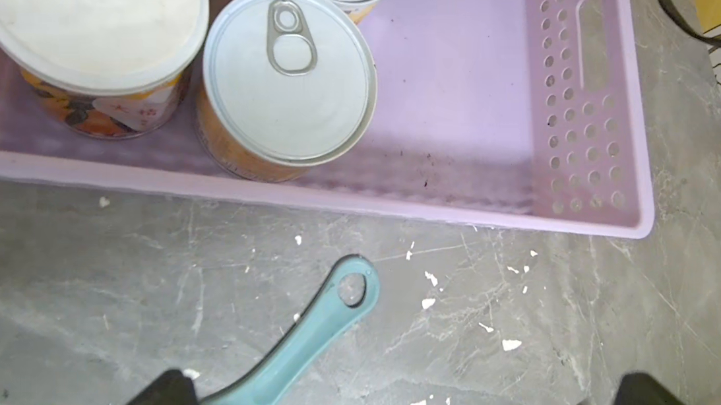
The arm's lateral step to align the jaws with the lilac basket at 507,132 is 8.2 centimetres right.
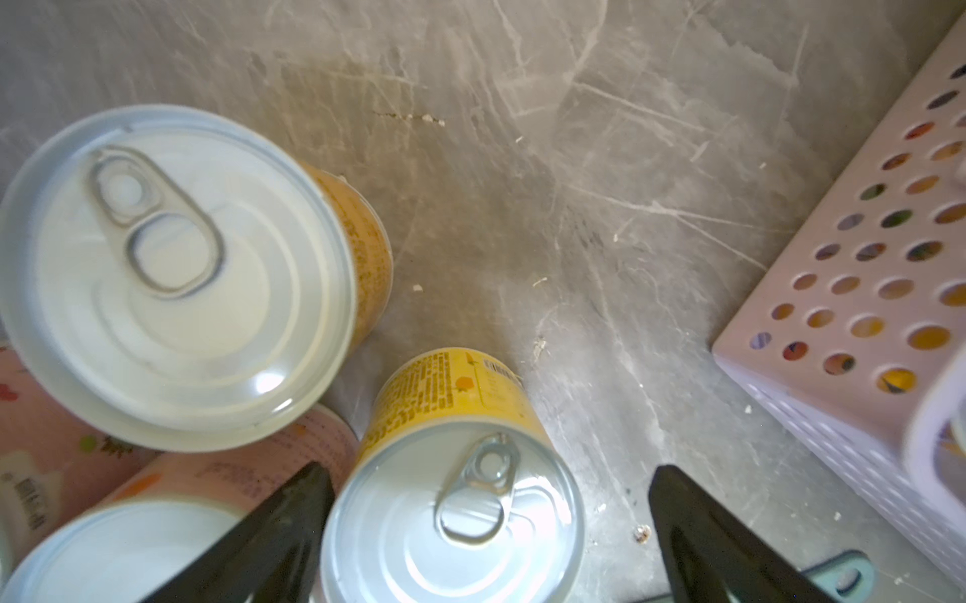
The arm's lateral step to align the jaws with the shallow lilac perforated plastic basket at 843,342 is 12.2 centimetres right.
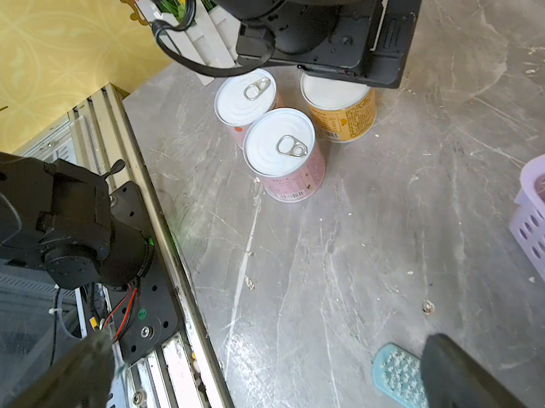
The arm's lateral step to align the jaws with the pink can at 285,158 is 2.3 centimetres right.
